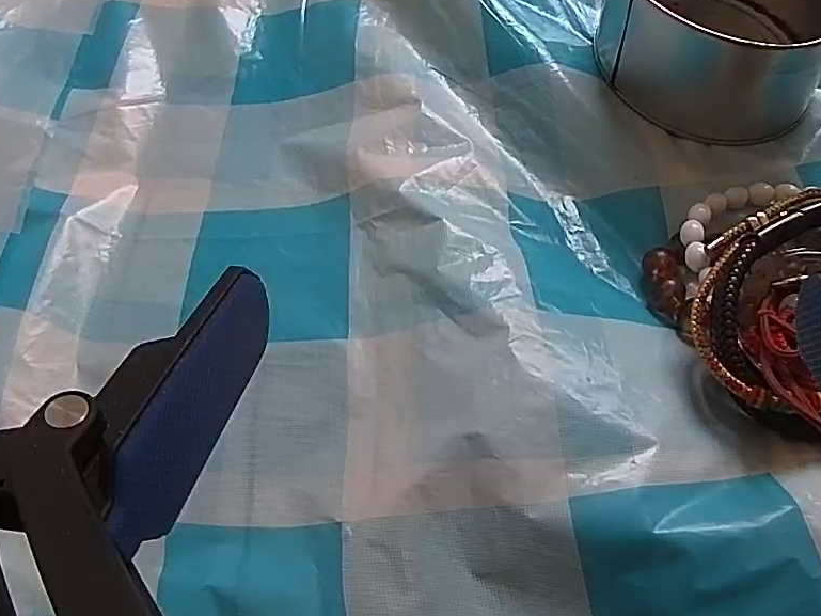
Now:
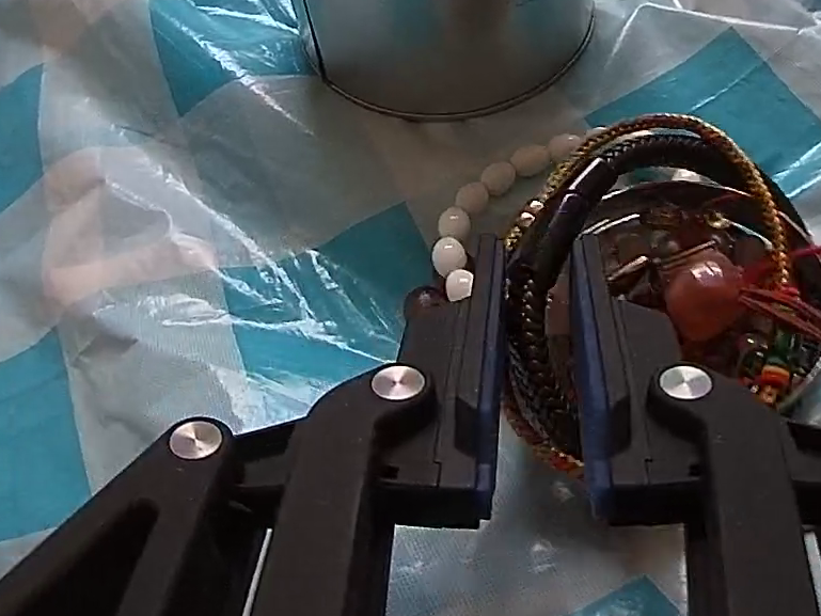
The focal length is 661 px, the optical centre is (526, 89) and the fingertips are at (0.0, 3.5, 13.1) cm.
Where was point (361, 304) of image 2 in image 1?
[610, 247]
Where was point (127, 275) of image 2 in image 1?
[432, 173]
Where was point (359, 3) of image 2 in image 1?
[663, 36]
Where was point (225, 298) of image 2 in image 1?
[509, 213]
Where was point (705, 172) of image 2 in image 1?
out of view
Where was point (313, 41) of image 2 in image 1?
[616, 53]
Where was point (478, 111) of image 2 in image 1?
[719, 141]
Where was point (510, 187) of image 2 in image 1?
[742, 206]
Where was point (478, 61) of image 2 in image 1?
[732, 106]
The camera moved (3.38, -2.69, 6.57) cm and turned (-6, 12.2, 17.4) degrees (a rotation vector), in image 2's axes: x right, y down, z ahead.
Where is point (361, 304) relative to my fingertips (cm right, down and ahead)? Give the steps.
In image 1: (610, 247)
Lens distortion: too large to triangulate
Depth: about 15.1 cm
Right of the camera: about -4.0 cm
Down from the camera: about 5.2 cm
From the fingertips = (right, down, depth) - fingertips = (-4.0, 5.2, 15.1) - (0.0, 3.5, 13.1) = (-4.0, 1.7, 2.0) cm
Would closing now pinch that exact spot? no
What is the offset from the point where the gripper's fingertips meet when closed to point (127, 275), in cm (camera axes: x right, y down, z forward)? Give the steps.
In image 1: (432, 173)
Lens distortion: too large to triangulate
Depth: about 14.4 cm
Right of the camera: about -10.4 cm
Down from the camera: about 4.8 cm
From the fingertips = (right, down, depth) - fingertips = (-10.4, 4.8, 14.4) - (0.0, 3.5, 13.1) = (-10.4, 1.3, 1.3) cm
Would closing now pinch that exact spot? no
